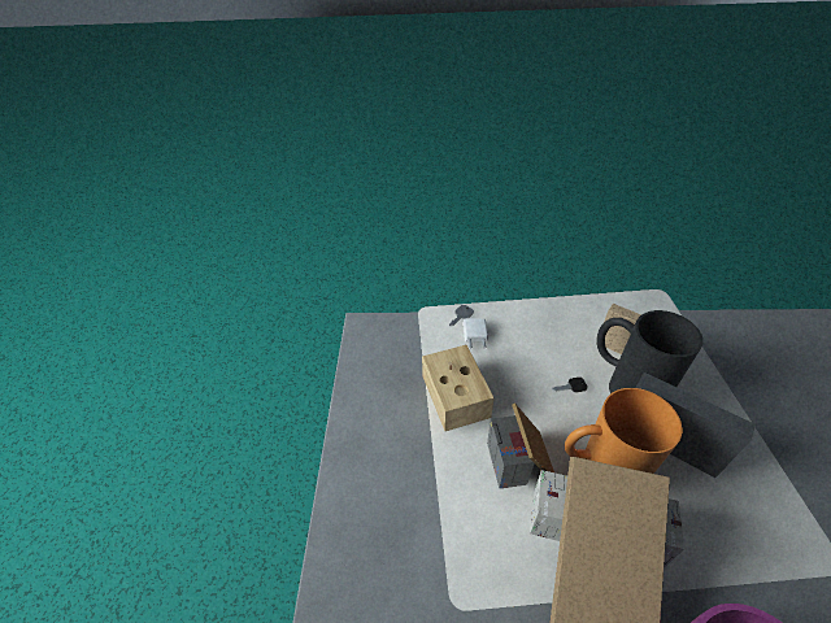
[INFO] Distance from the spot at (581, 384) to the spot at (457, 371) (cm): 16.4
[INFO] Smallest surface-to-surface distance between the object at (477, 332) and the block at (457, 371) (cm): 2.4
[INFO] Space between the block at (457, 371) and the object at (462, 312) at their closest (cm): 7.3
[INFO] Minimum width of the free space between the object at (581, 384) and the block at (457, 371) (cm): 9.0
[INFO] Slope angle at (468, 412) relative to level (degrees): 89
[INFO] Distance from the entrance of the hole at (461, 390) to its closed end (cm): 0.5
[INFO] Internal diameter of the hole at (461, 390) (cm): 1.6
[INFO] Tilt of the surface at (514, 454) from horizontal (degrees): 0
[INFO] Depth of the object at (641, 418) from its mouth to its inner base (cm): 8.6
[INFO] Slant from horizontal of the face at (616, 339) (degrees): 90
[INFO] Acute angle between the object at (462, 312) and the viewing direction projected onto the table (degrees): 43
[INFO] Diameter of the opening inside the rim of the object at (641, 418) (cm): 7.1
